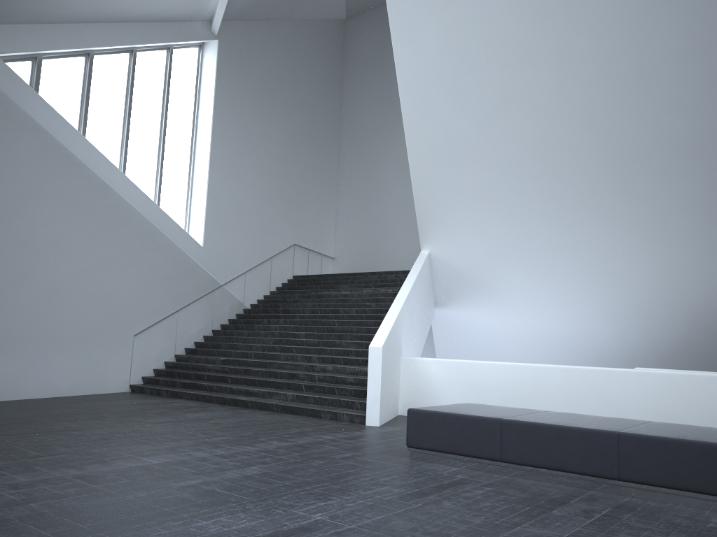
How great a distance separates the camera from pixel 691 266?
443 inches

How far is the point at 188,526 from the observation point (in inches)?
163

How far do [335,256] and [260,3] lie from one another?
993cm

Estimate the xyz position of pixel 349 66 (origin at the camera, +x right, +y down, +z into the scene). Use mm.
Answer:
(-358, -8291, 25398)

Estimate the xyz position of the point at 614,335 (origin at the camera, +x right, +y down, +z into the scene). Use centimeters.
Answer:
(570, 149, 1384)

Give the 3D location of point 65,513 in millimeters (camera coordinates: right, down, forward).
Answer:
(-2044, 1712, 4331)

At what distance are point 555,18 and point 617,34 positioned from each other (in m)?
0.95

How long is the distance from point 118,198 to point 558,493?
448 inches

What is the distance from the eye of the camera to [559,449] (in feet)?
19.8

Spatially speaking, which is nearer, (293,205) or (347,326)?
(347,326)

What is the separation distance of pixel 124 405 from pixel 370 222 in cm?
1397

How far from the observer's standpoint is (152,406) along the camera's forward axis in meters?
11.2

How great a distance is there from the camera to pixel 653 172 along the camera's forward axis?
1034cm

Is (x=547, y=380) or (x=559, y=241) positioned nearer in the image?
(x=547, y=380)

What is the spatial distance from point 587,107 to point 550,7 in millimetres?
1769

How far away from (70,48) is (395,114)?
13317mm

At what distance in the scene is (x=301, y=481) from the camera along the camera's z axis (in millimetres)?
5672

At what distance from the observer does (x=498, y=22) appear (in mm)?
10077

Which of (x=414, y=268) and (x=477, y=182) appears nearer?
(x=477, y=182)

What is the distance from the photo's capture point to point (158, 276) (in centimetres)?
1495

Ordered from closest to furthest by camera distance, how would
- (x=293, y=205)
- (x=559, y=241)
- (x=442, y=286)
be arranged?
(x=559, y=241)
(x=442, y=286)
(x=293, y=205)

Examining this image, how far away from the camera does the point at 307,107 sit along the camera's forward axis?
886 inches

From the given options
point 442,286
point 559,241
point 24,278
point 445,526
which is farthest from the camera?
point 442,286
